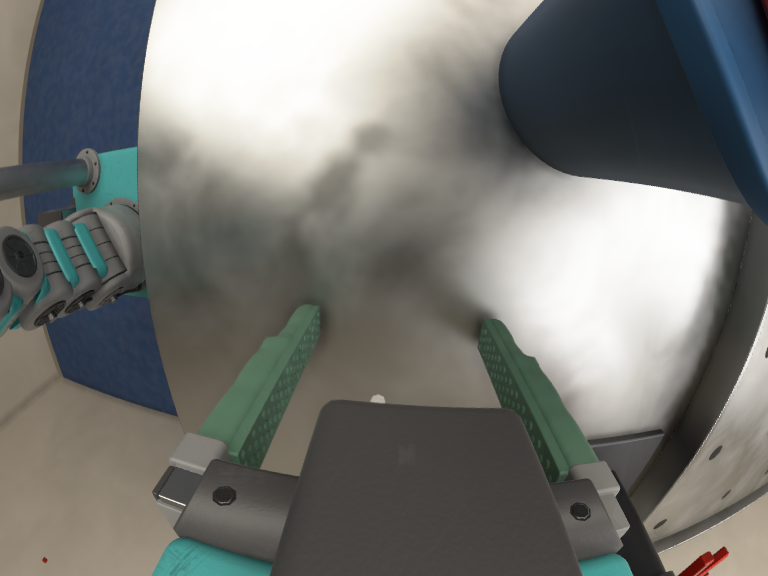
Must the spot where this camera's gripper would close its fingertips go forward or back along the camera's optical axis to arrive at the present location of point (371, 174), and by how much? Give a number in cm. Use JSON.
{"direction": "back", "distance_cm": 2.2}

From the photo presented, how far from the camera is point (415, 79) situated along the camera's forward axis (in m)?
0.130

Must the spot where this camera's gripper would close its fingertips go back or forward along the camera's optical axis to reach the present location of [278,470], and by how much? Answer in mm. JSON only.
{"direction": "forward", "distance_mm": 46}

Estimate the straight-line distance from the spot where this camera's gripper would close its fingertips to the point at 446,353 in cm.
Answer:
3.0

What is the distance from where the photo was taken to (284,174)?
0.147 m

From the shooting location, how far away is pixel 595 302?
162 mm

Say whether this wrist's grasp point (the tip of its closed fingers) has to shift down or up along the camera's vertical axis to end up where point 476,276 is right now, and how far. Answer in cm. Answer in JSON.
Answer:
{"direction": "up", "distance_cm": 2.5}

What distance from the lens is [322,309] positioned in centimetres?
16.8

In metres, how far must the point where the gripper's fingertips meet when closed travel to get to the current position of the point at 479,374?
0.054

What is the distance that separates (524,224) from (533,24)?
0.091m

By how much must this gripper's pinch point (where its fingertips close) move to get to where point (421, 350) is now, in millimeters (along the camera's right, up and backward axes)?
(11, -13, -7)

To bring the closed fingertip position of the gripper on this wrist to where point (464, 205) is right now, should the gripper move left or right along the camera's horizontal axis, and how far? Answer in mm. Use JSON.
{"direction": "right", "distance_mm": 28}

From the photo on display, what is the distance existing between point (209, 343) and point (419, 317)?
0.122m

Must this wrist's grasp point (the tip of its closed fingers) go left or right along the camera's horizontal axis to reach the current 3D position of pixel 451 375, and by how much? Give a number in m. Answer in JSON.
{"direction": "right", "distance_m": 0.029}

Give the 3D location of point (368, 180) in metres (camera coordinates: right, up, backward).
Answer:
(-0.007, 0.048, -0.147)

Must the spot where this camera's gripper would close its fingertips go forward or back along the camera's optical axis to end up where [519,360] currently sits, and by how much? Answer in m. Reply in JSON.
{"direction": "back", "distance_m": 0.044}

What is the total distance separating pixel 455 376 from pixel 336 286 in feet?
0.266

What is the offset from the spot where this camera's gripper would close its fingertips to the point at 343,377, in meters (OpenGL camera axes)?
(-0.031, -0.030, -0.014)

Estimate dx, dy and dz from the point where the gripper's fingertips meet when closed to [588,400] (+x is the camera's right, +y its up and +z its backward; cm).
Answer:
(12.5, -5.4, -1.7)

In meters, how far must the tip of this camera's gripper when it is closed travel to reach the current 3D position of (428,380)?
0.037
